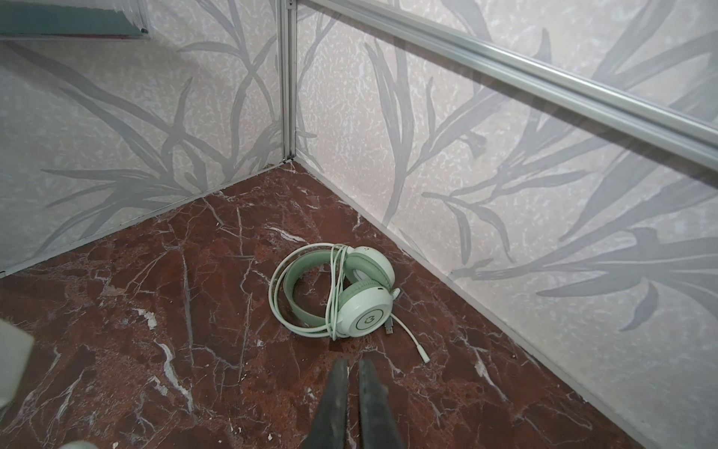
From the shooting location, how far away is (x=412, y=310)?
511mm

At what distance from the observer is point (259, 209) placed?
624 millimetres

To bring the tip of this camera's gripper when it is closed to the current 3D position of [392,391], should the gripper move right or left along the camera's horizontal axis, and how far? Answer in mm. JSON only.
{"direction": "right", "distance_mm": 70}

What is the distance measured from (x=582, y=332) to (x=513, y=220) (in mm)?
224

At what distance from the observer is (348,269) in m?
0.478

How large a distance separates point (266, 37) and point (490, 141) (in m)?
0.547

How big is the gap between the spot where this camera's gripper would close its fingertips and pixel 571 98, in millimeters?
402

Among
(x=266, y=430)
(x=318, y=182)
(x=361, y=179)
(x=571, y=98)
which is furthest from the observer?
(x=318, y=182)

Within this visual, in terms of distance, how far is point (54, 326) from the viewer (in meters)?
0.395

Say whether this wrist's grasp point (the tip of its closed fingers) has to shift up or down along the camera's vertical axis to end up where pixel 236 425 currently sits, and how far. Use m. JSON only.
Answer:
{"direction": "down", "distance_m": 0.210}

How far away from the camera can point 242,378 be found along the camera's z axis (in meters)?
0.390

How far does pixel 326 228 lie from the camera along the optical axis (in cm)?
62.0

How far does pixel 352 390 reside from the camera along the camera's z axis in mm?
83

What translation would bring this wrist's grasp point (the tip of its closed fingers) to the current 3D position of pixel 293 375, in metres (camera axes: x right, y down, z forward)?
(-0.088, 0.171, 0.309)

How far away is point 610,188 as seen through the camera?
1.143ft

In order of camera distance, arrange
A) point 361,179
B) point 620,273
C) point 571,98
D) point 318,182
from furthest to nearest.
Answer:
point 318,182 > point 361,179 > point 620,273 > point 571,98

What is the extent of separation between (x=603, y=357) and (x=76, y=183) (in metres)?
1.025

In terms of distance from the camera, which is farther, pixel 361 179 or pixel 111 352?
pixel 361 179

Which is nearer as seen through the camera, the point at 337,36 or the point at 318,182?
the point at 337,36

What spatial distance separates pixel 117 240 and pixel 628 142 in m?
0.848

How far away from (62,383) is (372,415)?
52.3 cm

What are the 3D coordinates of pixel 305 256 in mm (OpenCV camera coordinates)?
(-86, 56, 497)

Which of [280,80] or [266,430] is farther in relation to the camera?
[280,80]

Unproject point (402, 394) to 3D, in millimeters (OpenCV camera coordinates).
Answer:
(86, 255, 410)

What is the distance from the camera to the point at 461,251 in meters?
0.554

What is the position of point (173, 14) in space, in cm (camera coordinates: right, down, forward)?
(-32.2, -36.3, 46.3)

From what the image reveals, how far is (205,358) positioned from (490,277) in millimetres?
549
